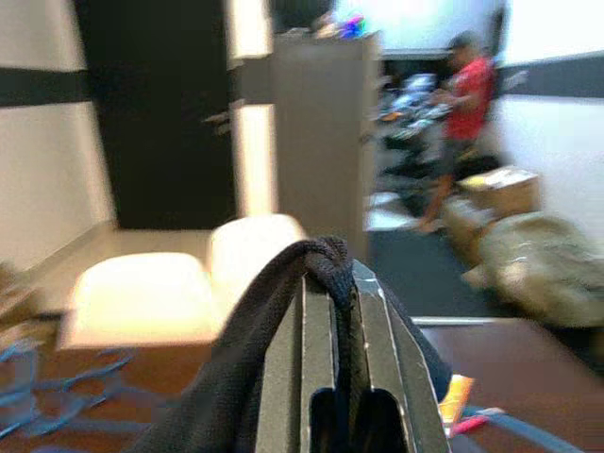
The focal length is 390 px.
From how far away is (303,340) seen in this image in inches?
2.97

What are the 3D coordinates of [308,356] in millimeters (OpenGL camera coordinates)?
(1, -25, -72)

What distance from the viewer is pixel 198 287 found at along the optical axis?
104.1 cm

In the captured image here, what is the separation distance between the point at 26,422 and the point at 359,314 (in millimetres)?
662

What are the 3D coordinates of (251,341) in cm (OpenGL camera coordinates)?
(-1.3, -2.8, -9.2)

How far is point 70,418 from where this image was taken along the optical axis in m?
0.547

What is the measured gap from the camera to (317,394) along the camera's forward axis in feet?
0.218

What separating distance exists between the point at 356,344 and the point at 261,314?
0.098 ft

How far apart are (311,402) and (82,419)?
2.055 feet

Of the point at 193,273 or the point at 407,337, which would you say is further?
the point at 193,273

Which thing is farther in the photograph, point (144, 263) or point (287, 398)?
point (144, 263)

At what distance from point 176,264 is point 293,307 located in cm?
86.7

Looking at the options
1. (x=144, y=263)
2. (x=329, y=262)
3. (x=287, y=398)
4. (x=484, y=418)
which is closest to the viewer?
(x=287, y=398)

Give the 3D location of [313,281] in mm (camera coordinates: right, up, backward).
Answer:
(2, -14, -92)

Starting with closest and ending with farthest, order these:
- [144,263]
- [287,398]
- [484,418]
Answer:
[287,398], [484,418], [144,263]

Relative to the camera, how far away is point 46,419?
54.6 cm

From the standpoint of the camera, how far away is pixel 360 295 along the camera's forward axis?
8.6cm

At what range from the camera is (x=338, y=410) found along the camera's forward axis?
7.3 cm

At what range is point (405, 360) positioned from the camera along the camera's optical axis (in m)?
0.073

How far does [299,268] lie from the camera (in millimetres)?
103

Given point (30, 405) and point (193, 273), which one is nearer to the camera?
point (30, 405)

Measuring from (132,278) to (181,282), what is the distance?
104mm

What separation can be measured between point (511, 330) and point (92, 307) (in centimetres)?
84.8
